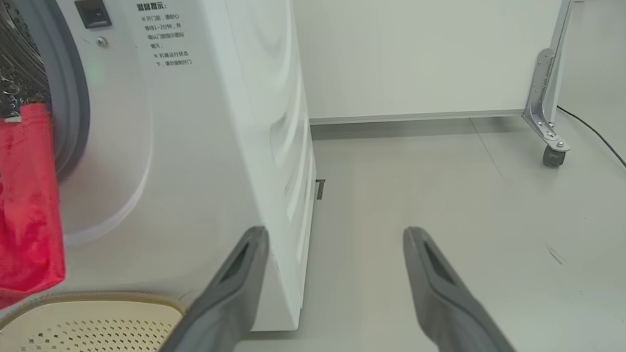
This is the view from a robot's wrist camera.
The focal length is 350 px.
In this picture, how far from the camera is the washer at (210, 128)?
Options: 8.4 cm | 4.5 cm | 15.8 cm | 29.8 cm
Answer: 29.8 cm
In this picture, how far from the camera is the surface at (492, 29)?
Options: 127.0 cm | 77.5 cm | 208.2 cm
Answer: 77.5 cm
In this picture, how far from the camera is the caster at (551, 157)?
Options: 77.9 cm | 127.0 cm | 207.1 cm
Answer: 77.9 cm
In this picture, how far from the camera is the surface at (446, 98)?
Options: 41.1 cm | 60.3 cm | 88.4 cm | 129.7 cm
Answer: 88.4 cm
